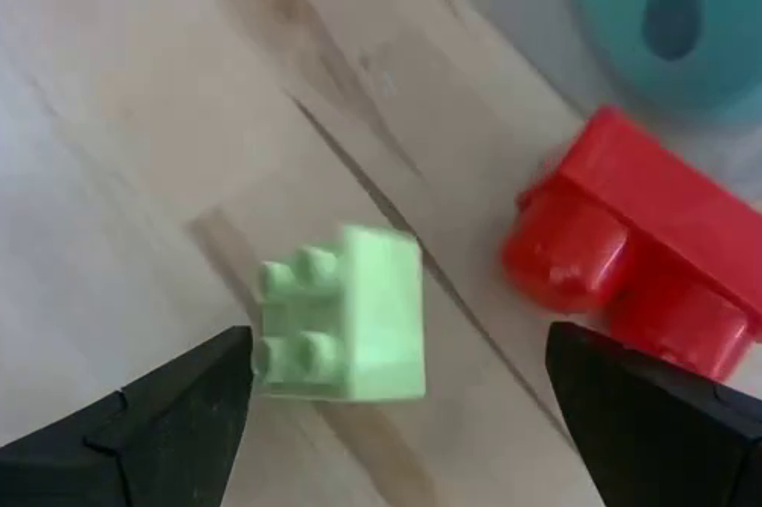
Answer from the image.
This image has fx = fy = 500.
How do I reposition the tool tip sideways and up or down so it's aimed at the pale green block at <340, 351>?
1.6 cm left, 0.8 cm up
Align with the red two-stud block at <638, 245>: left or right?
right
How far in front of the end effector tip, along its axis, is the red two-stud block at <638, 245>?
0.7 cm
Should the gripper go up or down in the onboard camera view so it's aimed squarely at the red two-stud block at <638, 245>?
up
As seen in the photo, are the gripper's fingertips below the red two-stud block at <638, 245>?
yes
